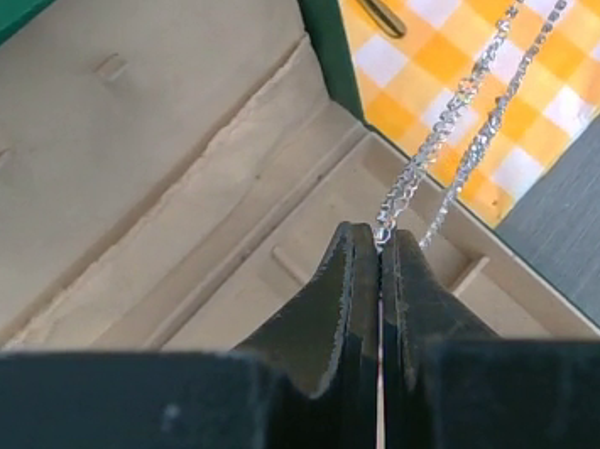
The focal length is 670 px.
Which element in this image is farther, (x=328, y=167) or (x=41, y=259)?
(x=328, y=167)

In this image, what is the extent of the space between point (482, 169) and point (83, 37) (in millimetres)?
238

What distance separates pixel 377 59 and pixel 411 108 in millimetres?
35

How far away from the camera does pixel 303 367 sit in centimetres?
7.5

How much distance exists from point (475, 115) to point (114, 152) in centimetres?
21.5

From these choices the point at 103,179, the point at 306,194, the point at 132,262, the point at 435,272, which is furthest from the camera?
the point at 435,272

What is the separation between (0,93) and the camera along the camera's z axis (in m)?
0.179

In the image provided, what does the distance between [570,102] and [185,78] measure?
240 mm

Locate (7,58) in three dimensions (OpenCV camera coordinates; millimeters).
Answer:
(-72, -42, 172)

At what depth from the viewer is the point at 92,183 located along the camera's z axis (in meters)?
0.229

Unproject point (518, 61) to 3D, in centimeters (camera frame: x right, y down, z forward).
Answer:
(12.8, -9.5, 37.0)

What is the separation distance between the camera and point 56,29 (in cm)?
17.7

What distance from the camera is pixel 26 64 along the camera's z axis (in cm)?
17.8

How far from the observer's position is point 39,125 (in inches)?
7.69

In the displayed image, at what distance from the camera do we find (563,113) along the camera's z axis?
0.364 metres

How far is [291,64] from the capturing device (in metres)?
0.264

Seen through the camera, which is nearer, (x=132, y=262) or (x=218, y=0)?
(x=218, y=0)

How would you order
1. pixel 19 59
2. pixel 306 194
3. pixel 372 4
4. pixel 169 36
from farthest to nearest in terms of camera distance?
pixel 372 4 > pixel 306 194 > pixel 169 36 > pixel 19 59

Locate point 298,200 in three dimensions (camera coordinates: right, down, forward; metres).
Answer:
(0.000, -0.012, 0.306)

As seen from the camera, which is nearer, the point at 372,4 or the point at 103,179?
the point at 103,179

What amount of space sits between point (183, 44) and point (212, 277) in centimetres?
11.8

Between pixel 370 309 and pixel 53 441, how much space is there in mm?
66

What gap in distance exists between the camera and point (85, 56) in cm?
19.1
